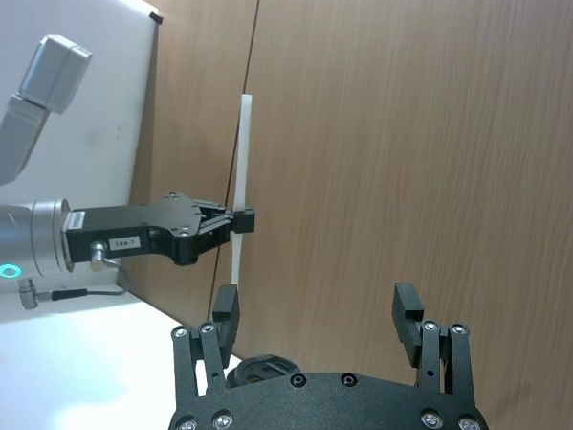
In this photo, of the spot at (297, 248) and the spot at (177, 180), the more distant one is the spot at (177, 180).
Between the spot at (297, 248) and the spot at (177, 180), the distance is 35 cm.
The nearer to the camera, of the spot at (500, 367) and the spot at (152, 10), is the spot at (500, 367).
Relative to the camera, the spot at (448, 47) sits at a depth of 46 cm.
